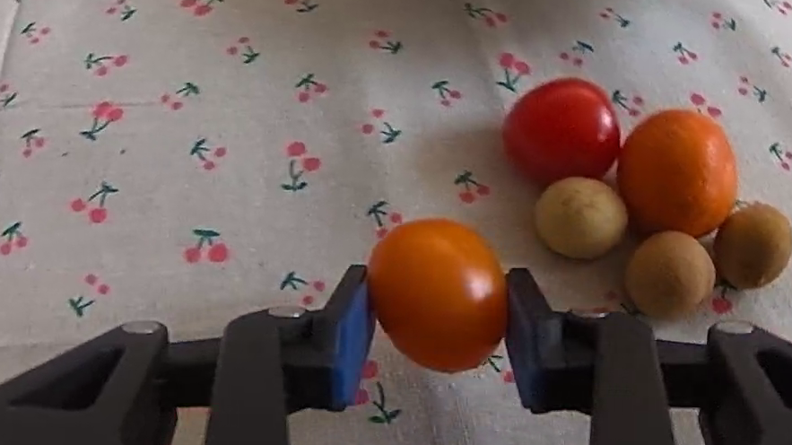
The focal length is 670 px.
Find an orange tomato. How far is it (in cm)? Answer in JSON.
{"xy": [439, 292], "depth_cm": 13.6}
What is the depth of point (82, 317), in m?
0.174
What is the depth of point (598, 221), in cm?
18.8
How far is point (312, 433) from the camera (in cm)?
16.2
